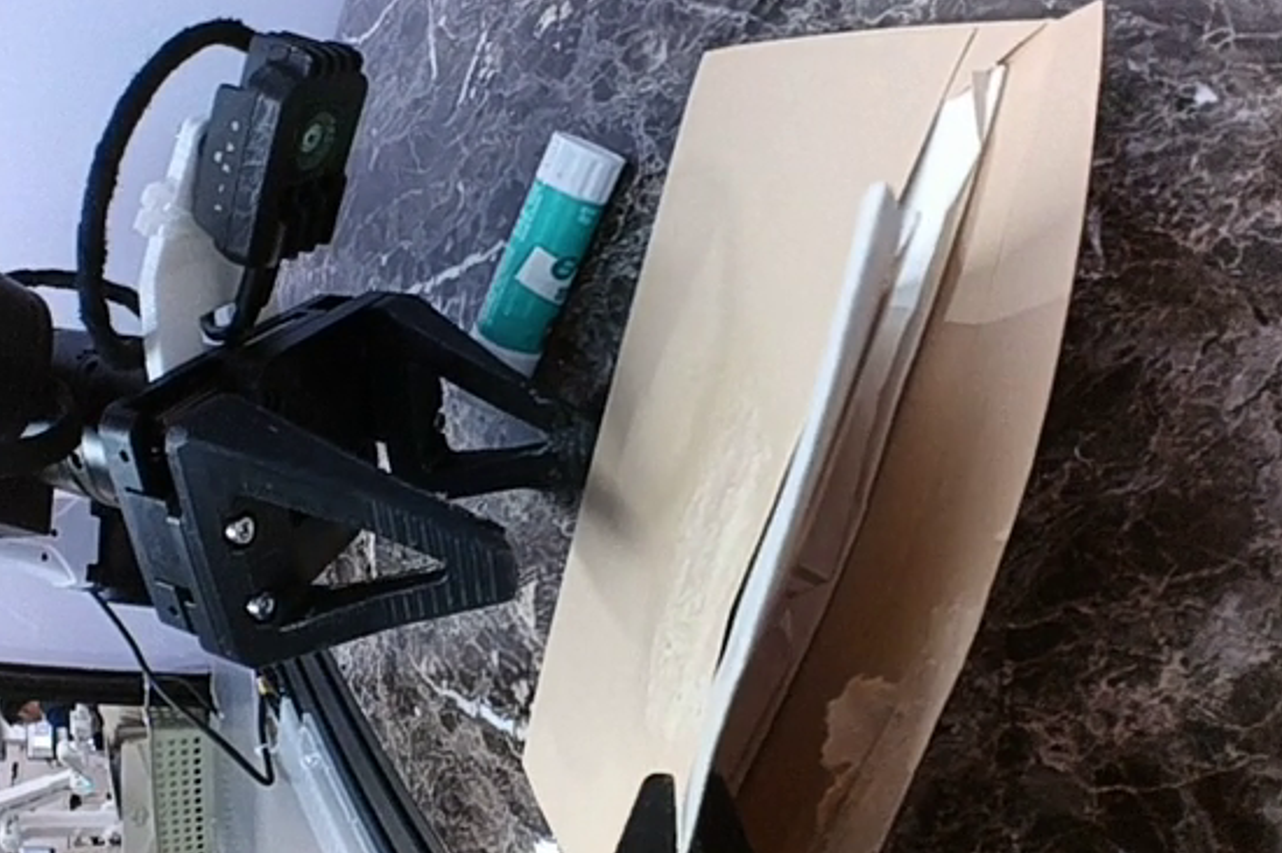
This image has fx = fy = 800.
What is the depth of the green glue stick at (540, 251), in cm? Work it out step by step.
Real size ≈ 2.2 cm
Edge pixels: (510, 238), (577, 267)
Apparent size = √((577 − 510)² + (267 − 238)²) = 73 px
Depth = focal length × real size ÷ apparent size = 800 × 2.2 ÷ 73 = 24.1 cm
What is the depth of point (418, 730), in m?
0.301
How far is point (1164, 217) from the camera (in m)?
0.113
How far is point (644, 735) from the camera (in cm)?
18.0
